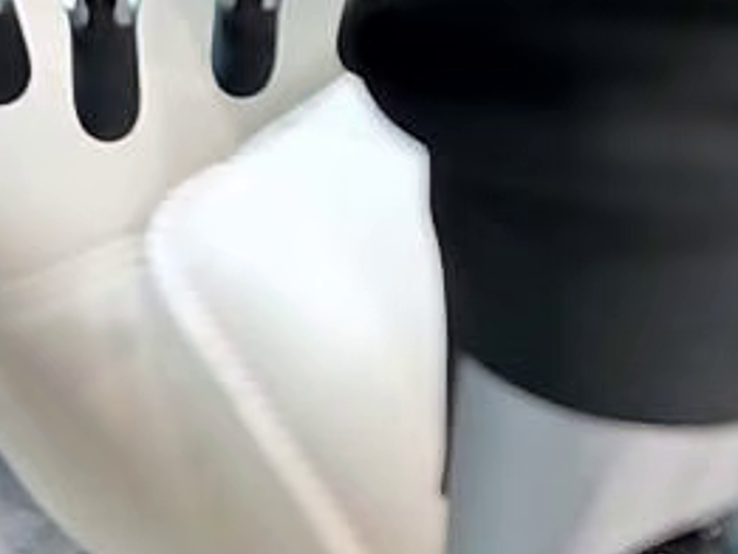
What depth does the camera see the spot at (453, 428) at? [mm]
about 81 mm
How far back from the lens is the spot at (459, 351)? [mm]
about 76 mm
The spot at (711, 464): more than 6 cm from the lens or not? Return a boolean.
true
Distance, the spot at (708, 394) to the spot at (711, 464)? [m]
about 0.008 m
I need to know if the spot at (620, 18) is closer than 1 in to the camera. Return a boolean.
false
